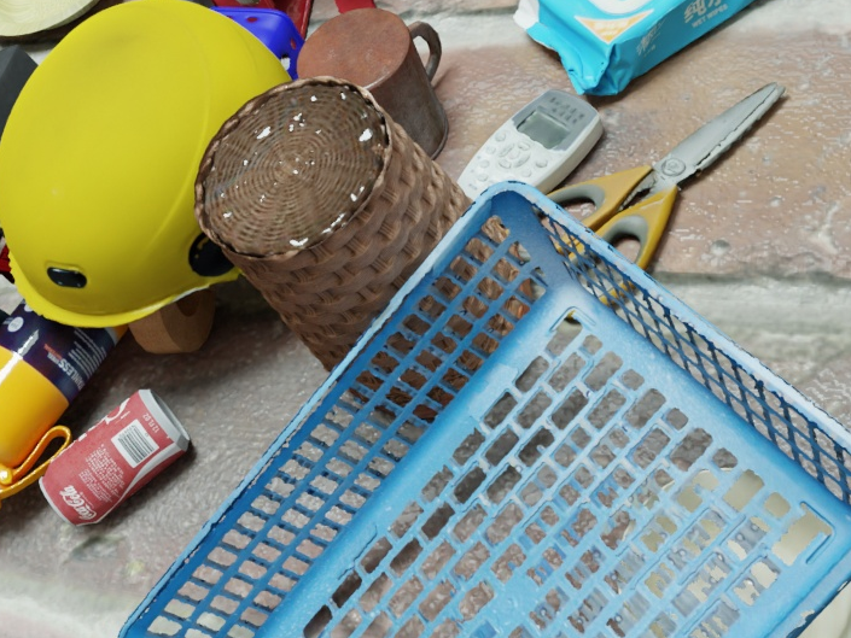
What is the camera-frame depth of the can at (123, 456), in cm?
76.5
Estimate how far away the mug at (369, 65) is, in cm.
84.0
